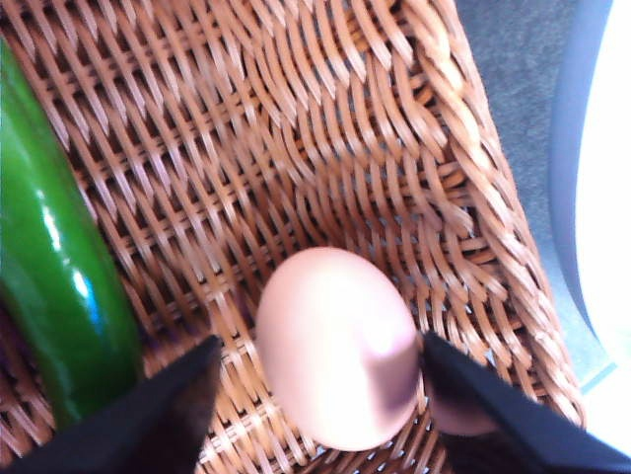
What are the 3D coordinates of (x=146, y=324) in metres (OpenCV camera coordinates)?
(-0.053, 0.025, 0.130)

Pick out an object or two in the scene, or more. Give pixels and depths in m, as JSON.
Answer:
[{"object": "egg", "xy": [335, 346], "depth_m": 0.112}, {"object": "basket", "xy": [394, 148], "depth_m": 0.117}]

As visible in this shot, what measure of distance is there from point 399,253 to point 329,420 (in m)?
0.050

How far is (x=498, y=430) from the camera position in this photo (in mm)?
81

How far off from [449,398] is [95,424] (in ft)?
0.238

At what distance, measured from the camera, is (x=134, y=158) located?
4.86 inches

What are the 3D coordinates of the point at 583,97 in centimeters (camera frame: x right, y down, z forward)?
(8.1, -4.4, 14.4)

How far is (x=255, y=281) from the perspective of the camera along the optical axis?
14.1 cm

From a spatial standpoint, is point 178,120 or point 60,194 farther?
point 178,120

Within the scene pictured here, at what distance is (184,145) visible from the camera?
130 millimetres

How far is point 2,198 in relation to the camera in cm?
8.8

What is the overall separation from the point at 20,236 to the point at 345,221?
82 millimetres

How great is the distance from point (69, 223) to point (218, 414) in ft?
0.249

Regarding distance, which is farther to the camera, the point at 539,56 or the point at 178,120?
the point at 539,56

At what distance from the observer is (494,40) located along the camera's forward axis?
180 mm

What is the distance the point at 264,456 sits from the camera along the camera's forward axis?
0.483ft

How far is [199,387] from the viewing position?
103 mm

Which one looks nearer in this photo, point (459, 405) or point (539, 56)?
point (459, 405)
